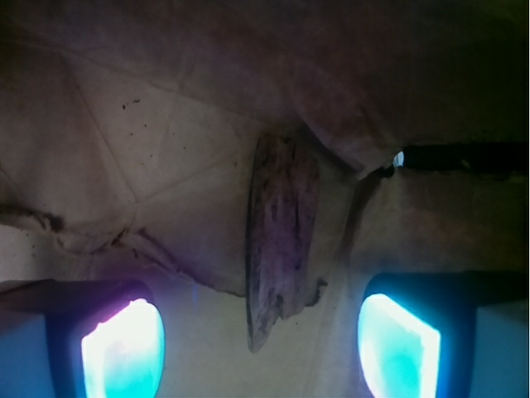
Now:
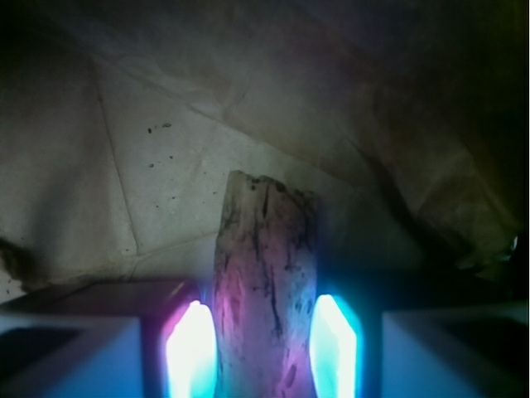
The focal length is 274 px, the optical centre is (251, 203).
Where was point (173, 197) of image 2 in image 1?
[153, 155]
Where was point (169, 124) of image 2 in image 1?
[138, 100]
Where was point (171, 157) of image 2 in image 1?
[145, 125]
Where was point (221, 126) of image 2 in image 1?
[179, 95]
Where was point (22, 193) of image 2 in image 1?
[34, 172]
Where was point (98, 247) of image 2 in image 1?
[105, 201]
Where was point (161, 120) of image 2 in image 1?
[131, 97]
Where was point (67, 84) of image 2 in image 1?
[47, 79]
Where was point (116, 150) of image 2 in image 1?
[101, 126]
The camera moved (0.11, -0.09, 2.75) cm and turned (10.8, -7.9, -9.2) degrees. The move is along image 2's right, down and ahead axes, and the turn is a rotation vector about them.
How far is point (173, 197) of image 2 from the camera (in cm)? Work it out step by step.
In image 1: (153, 155)
Lens distortion: small
Without the rotation = (153, 155) rotated by (-10.8, 7.9, 9.2) degrees = (200, 197)
Disparity in x = 200 − 173 = 27 px
Pixels from centre = 200 − 251 = -51 px
Depth = (focal length × move right − pixels from centre × move ahead) / disparity = (274 × 0.11 − (-51) × 2.75) / 27 = (30.14 − (-140.25)) / 27 = 170.39 / 27 = 6.3 cm
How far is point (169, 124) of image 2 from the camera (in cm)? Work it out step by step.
In image 1: (138, 100)
Lens distortion: small
Without the rotation = (138, 100) rotated by (-10.8, 7.9, 9.2) degrees = (197, 146)
Disparity in x = 197 − 169 = 28 px
Pixels from centre = 197 − 251 = -54 px
Depth = (focal length × move right − pixels from centre × move ahead) / disparity = (274 × 0.11 − (-54) × 2.75) / 28 = (30.14 − (-148.5)) / 28 = 178.64 / 28 = 6.4 cm
